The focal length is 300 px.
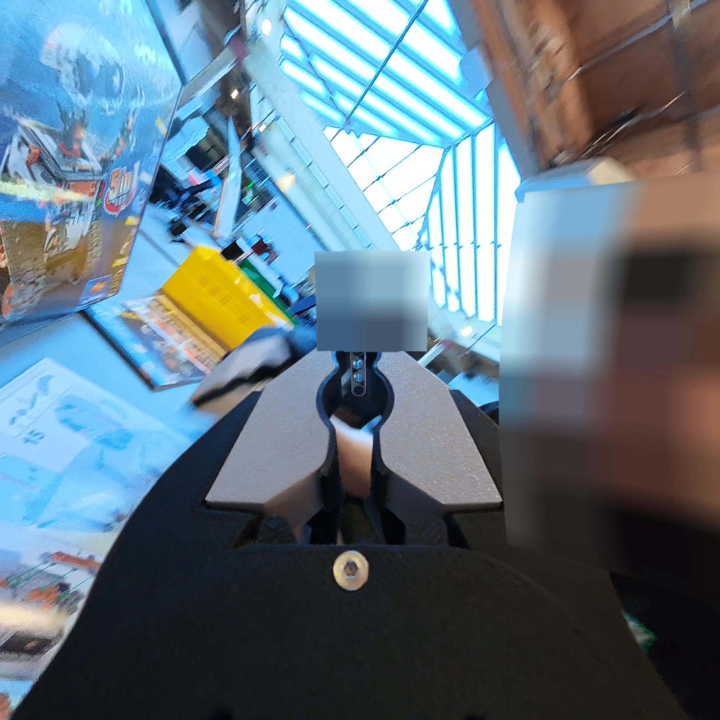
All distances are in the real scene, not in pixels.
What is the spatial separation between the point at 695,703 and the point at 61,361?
0.540 metres

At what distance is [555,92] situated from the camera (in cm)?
212.4

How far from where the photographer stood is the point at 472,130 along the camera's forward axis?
4748mm

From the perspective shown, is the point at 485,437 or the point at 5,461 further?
the point at 5,461

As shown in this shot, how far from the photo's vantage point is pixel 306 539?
0.926ft

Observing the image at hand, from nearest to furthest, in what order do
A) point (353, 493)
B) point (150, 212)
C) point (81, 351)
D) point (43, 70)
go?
point (43, 70) → point (81, 351) → point (353, 493) → point (150, 212)

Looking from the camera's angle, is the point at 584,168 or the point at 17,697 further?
the point at 584,168

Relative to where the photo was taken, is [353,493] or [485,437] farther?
[353,493]

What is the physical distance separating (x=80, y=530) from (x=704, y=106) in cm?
323.2

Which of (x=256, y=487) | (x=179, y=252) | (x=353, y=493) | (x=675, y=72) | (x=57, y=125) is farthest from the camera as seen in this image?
(x=675, y=72)

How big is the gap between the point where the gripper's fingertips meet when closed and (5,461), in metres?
0.192

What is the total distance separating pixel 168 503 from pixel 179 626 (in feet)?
0.086

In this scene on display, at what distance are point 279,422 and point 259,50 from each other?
279.12 inches

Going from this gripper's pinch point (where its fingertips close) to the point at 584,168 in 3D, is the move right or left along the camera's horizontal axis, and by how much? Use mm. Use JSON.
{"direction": "right", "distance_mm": 1370}

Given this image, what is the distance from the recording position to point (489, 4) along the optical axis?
75.44 inches

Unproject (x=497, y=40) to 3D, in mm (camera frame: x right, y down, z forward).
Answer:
(910, -2110, 1994)

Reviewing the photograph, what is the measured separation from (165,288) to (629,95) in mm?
3170

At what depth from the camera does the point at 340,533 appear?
1.291 ft

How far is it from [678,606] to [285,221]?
4.178m

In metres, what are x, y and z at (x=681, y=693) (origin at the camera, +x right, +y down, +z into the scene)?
(0.242, 0.251, 0.227)

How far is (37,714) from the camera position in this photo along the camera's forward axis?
0.040 meters

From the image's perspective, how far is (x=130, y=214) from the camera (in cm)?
27.7

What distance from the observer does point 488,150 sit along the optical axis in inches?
183.92

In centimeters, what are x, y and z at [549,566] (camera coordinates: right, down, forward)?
(3.4, 3.7, 5.4)

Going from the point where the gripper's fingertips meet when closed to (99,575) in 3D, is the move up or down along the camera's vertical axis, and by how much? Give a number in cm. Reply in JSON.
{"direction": "down", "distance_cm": 5.3}

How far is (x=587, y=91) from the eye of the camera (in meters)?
2.250

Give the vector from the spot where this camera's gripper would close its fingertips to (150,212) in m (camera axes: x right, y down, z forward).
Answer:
(-0.649, -0.444, 0.785)
